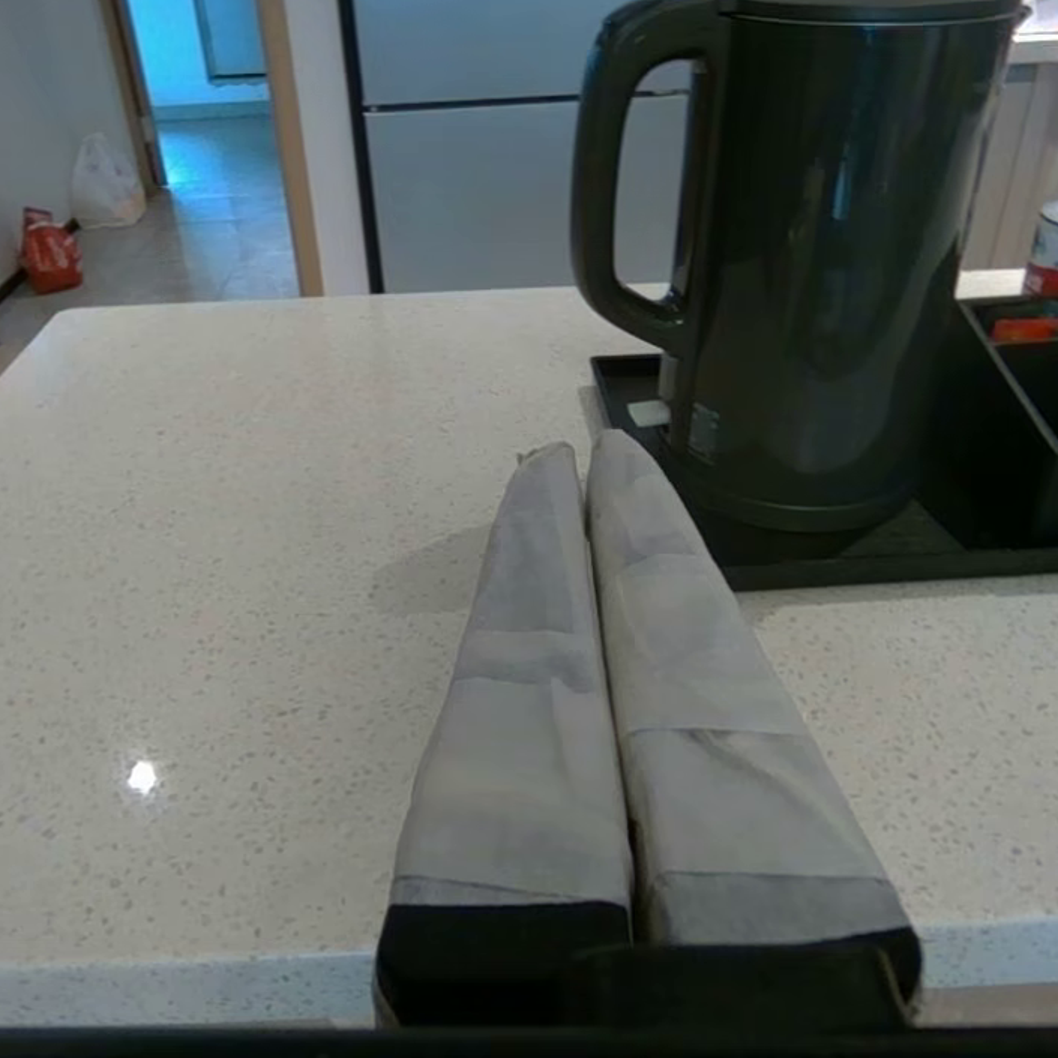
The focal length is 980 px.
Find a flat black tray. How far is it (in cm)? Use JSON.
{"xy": [1031, 557], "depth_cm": 47.0}
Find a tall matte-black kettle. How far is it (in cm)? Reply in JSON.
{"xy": [820, 249], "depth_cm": 43.3}
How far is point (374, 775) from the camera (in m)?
0.386
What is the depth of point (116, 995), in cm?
32.6
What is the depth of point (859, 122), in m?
0.400
